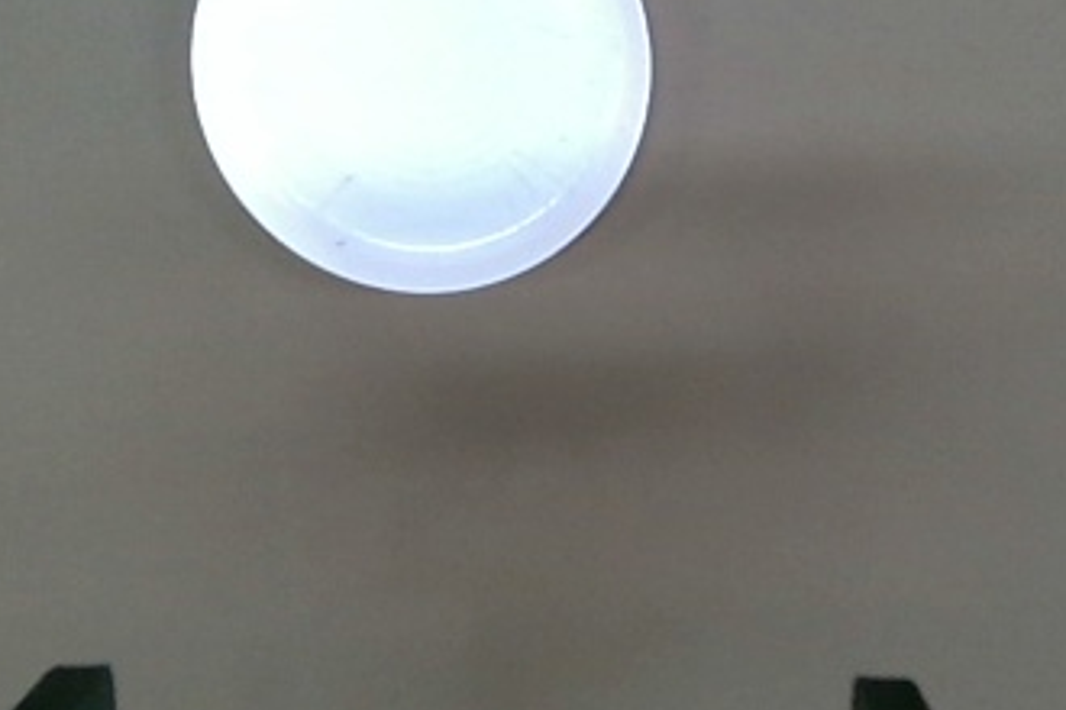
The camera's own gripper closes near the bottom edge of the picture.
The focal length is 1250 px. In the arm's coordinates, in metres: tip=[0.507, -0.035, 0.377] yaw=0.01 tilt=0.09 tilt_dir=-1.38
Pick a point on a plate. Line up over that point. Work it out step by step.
Plate: at (421, 59)
Where the gripper would land: (527, 209)
Error right in the picture ≈ -0.041 m
Error up in the picture ≈ 0.063 m
Picture right, in the arm's axes = (cos(yaw), sin(yaw)) = (cos(0.01), sin(0.01)) = (1.000, 0.010)
Picture up, in the arm's axes = (-sin(yaw), cos(yaw)) = (-0.010, 1.000)
Move = error right × picture right + error up × picture up = -0.041 × (1.000, 0.010) + 0.063 × (-0.010, 1.000) = (-0.042, 0.063) m
Goal = tip + move = (0.507, -0.035) + (-0.042, 0.063) = (0.465, 0.028) m
Distance to move = √((-0.042)² + 0.063²) = 0.076 m
Lined up already (within 0.02 m)? 0.076 ≥ 0.02, so no
